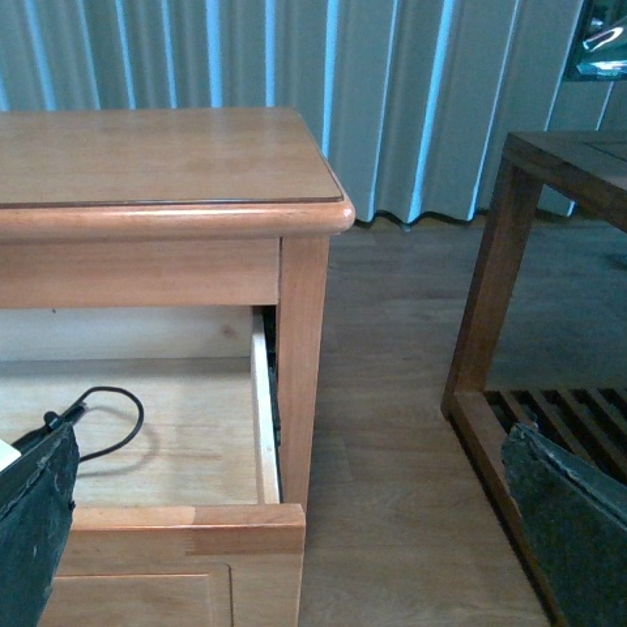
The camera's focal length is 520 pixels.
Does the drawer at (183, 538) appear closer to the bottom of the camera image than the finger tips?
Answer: Yes
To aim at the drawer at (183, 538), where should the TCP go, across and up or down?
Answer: Left 36 mm, then down 157 mm
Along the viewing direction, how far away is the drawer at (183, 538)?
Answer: 262 mm
